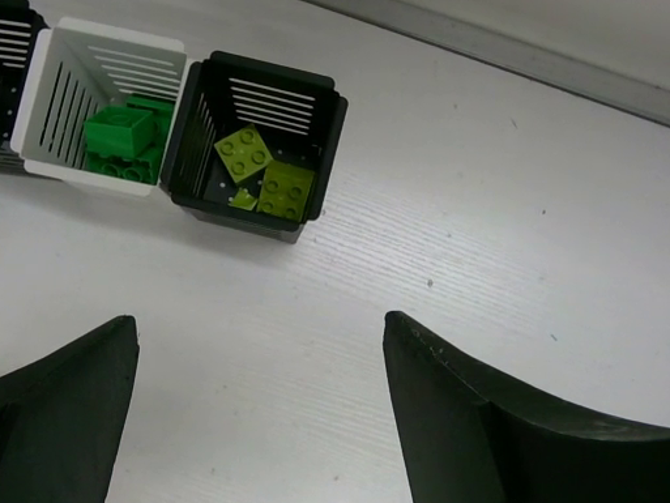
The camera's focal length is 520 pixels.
What width must the gripper clear to close on the green brick near x=244, y=154 in centimeters? Just the number.
3.0
From the camera's point of view, which is nearer: the black bin near x=294, y=106 or the green brick near x=244, y=154?
black bin
Tell me how far it is between the white container near x=88, y=67 and the green brick near x=244, y=154. (Unit: centimeters) Just the number.
11.3
What's the camera depth reading for the white container in centimeters? Just the number.
32.2
